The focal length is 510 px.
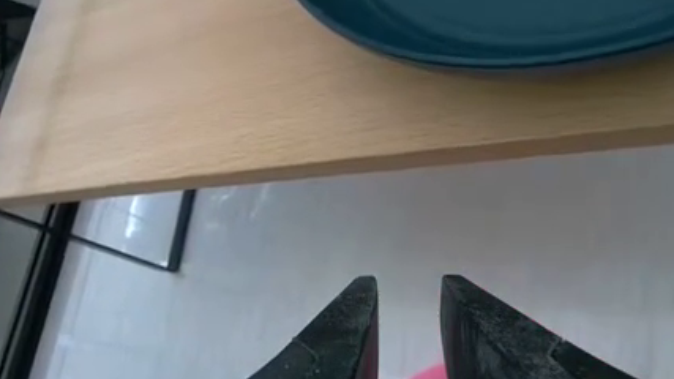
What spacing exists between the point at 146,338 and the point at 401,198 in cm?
22.0

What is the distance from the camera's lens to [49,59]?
293 mm

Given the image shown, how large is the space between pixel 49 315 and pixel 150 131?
11.84 inches

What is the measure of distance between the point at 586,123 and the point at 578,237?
15.0cm

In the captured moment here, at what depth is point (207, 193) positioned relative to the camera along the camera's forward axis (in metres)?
0.411

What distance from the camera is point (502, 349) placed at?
6.9cm

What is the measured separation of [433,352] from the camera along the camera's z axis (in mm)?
281

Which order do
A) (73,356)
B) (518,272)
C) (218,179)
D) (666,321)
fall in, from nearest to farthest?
(218,179), (666,321), (518,272), (73,356)

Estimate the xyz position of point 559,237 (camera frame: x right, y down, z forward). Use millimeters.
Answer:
(122, 26, 274)

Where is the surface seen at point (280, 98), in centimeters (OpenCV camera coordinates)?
(-2.1, -3.4, 19.8)

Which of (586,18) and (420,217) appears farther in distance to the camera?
(420,217)

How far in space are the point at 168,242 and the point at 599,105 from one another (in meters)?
0.345

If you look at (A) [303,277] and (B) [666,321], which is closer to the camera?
(B) [666,321]

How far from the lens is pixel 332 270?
0.332m

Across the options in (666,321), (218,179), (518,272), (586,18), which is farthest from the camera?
(518,272)

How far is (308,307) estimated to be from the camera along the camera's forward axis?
1.082 ft

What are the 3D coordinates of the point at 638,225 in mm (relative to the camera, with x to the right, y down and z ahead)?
(157, 18, 257)

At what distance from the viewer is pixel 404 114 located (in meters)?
0.169

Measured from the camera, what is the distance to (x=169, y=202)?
42.5 cm

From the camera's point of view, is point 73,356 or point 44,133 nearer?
point 44,133

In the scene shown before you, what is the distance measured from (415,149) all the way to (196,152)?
0.094 meters

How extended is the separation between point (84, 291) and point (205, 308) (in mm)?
135

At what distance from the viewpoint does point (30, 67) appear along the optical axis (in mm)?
299
